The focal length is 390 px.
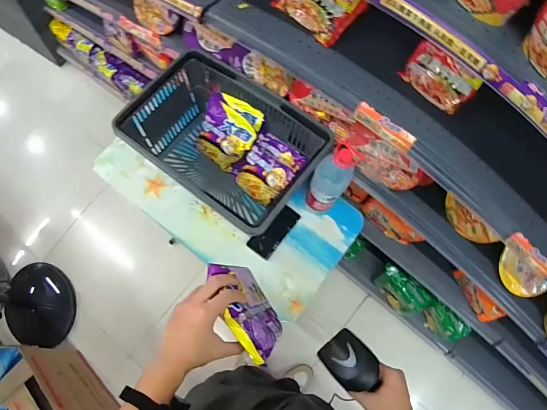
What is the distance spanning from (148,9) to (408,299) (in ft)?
4.123

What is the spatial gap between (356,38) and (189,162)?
1.946 feet

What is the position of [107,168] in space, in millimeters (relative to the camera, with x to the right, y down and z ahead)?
(-498, -119, 1090)

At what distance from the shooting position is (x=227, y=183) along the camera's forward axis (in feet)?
3.586

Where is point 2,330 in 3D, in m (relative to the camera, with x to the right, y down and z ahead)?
(-1.158, 0.502, 1.283)

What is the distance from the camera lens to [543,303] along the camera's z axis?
0.813m

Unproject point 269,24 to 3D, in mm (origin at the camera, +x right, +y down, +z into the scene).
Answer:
(-6, -401, 789)

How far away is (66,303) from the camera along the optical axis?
4.529 ft

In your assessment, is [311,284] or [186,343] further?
[311,284]

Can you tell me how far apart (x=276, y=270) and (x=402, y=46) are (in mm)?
647

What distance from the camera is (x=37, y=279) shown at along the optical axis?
5.105ft

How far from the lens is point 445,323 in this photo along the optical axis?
3.981ft

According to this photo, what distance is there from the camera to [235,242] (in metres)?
1.025

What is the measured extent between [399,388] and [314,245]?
569 millimetres

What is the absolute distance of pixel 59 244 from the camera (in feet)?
5.271

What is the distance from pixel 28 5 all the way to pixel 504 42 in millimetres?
1879

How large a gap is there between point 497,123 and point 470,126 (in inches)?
2.35

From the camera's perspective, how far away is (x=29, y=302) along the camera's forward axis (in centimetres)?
142.2

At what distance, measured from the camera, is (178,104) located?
1028 mm
